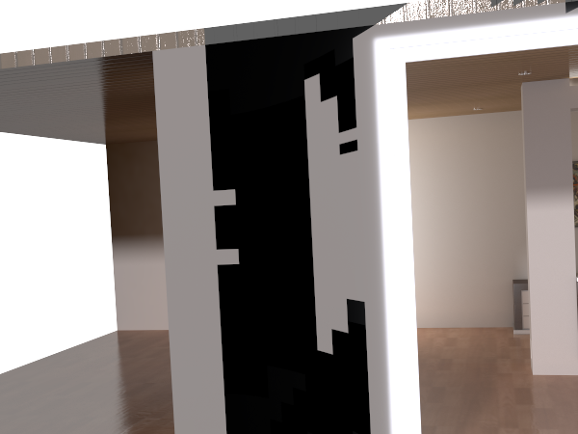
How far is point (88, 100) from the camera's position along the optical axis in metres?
7.33

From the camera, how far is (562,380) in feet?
25.8

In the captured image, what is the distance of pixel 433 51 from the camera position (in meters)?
4.90

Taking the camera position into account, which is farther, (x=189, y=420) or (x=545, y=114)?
(x=545, y=114)

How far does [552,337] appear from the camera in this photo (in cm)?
810

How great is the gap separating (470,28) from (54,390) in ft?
18.0

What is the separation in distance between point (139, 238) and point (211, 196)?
717 cm

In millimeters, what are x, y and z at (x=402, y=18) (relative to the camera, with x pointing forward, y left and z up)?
(4900, -626, 1104)

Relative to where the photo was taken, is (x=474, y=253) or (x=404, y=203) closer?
(x=404, y=203)

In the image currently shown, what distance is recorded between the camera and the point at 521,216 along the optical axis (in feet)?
36.0

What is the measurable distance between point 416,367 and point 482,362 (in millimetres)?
4115

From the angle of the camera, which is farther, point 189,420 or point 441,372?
point 441,372

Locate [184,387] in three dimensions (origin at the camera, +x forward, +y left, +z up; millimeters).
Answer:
(5257, 650, -1060)

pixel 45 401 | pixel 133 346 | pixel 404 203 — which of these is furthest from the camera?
pixel 133 346

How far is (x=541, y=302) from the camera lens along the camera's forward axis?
811 cm

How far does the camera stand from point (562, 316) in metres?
8.07

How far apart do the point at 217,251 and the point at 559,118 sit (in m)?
4.19

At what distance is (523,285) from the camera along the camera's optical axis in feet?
34.4

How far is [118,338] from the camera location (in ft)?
37.7

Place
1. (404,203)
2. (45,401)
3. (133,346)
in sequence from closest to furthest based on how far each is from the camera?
(404,203) → (45,401) → (133,346)

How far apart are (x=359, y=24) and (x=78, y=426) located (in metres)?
3.94

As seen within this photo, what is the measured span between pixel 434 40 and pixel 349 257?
1.29 meters

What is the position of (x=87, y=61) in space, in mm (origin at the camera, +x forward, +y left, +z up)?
(5428, 1293, 998)
